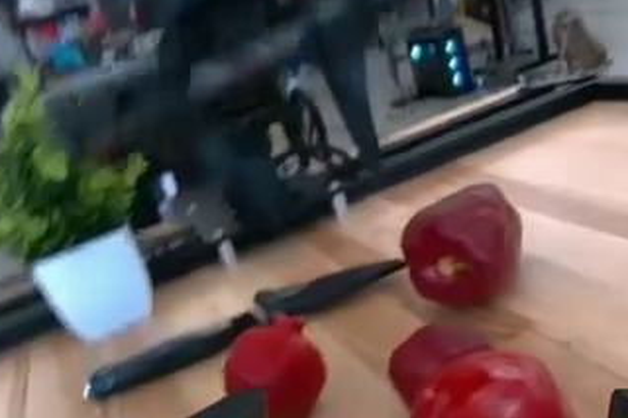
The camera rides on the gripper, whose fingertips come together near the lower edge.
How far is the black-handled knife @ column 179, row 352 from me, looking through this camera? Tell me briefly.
That's 14.8in.
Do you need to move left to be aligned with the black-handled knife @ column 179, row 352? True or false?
true
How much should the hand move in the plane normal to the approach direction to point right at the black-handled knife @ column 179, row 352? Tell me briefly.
It's 5.1in left and 4.0in down.
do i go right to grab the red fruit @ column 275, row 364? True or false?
false
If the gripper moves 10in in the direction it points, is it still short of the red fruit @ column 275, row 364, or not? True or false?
false
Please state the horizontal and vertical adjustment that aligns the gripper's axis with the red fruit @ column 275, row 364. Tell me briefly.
Move the gripper 2.2in left and 2.7in down.
